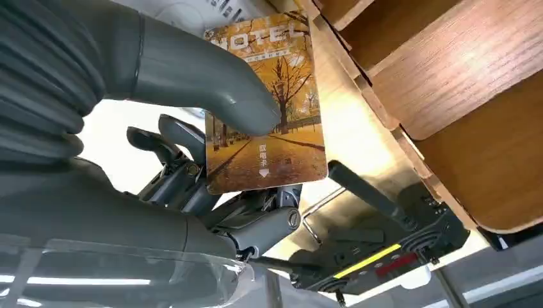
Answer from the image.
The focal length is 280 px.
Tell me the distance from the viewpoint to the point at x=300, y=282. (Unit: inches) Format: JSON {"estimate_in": 12.0}
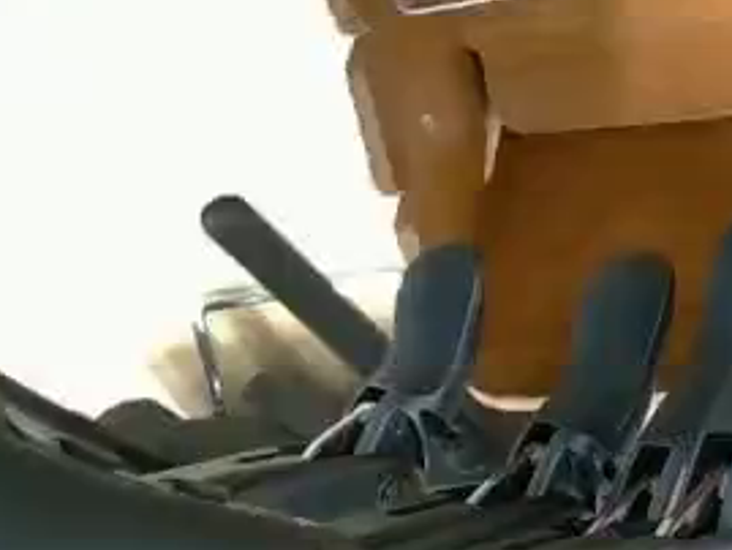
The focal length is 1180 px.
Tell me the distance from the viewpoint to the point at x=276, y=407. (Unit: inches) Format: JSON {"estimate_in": 16.4}
